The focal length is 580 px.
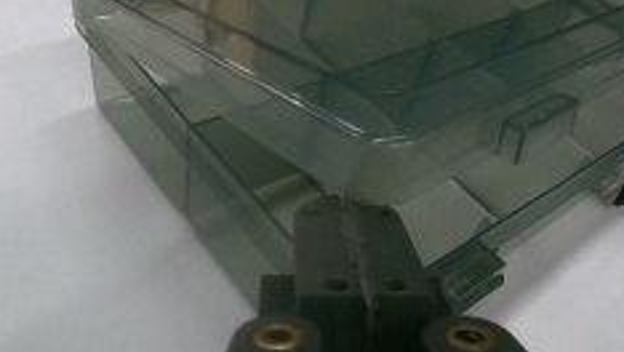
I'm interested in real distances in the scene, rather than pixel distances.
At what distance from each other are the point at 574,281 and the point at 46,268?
6.45 inches

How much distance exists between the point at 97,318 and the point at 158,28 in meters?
0.076

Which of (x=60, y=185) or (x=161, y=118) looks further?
(x=60, y=185)

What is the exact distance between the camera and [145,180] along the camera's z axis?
18.4 centimetres

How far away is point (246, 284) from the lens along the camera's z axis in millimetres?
158

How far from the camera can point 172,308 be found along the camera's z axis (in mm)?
155

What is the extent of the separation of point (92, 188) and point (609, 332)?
0.546 ft

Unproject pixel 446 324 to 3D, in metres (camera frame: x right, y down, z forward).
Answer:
(0.017, 0.019, 0.073)

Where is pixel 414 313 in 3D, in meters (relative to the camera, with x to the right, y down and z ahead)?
(0.013, 0.018, 0.076)

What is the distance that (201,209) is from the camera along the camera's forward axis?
0.165 metres

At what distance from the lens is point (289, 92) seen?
10.1cm

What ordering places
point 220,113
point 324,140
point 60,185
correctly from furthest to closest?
1. point 60,185
2. point 220,113
3. point 324,140

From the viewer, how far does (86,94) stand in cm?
20.6

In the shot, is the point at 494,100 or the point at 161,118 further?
the point at 161,118

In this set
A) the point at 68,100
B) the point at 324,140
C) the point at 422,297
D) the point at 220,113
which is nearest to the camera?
the point at 422,297

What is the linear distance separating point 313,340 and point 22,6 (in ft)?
0.729

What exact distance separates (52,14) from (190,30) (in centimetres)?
12.1

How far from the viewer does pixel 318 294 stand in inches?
2.96

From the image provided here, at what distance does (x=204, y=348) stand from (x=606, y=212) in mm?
158

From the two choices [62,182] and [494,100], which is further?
[62,182]

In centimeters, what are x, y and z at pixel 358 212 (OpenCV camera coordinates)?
(0.8, 0.6, 9.5)

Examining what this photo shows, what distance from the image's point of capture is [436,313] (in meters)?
0.079

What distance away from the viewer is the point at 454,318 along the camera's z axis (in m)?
0.074
